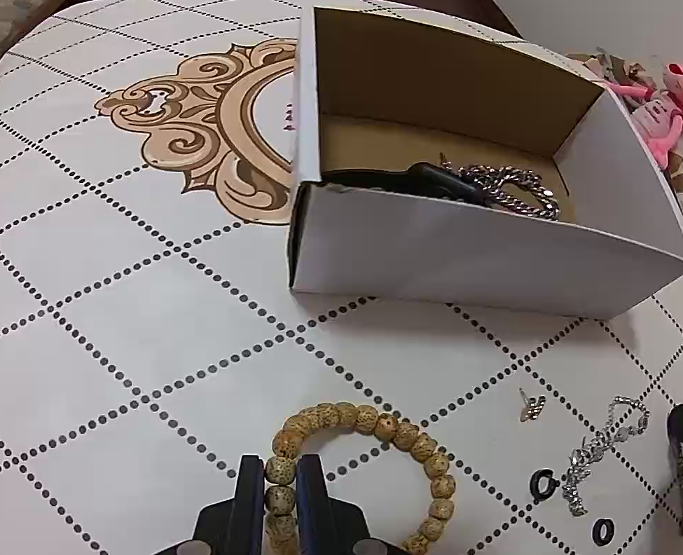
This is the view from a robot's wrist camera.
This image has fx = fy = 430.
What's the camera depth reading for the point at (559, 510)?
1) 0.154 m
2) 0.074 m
1

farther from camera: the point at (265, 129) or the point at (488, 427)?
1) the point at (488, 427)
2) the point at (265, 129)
2

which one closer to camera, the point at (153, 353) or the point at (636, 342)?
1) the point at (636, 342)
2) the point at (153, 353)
2

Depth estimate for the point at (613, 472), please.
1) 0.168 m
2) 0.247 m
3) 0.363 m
1

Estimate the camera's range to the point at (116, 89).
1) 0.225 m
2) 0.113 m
1

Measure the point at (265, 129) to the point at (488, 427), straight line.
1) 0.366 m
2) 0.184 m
2

